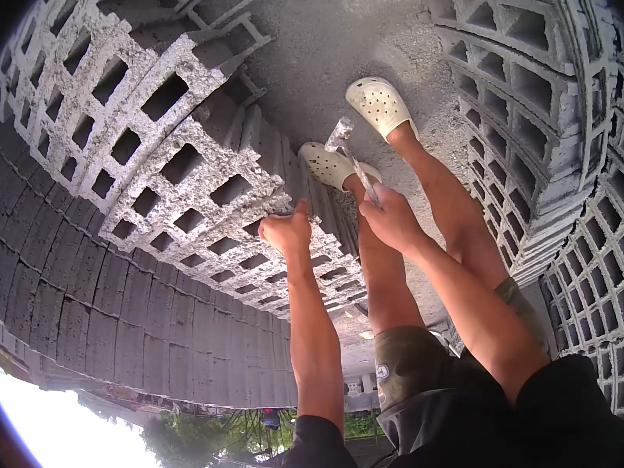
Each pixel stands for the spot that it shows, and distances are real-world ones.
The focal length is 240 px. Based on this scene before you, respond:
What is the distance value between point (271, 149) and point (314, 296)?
0.897ft

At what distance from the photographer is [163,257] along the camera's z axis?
1.679ft

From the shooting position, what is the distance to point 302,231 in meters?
0.396

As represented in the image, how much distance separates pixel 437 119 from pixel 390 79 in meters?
0.197

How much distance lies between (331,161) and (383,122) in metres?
0.172

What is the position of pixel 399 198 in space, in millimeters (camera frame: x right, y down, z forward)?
(126, -50, 326)

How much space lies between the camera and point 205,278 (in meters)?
0.607

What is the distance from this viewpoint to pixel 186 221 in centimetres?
46.0

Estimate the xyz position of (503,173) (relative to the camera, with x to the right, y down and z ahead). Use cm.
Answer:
(47.9, -15.0, 44.3)

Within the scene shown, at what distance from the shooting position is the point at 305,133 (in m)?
0.595

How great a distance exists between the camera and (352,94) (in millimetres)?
471

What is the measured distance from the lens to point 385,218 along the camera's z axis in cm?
31.8

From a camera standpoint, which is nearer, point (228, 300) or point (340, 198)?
point (340, 198)

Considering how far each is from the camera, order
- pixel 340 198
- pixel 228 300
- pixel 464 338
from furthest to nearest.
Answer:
pixel 228 300
pixel 340 198
pixel 464 338

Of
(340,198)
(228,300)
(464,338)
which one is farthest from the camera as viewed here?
(228,300)

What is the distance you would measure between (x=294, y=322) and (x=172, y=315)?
58.9 cm

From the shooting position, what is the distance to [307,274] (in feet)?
1.273

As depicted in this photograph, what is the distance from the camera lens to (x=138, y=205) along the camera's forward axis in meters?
0.363

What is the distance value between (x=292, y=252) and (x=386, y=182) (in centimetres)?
49.7

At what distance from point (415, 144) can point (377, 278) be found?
0.339m

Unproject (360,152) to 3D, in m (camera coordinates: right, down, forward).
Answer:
(0.138, -0.236, 0.655)
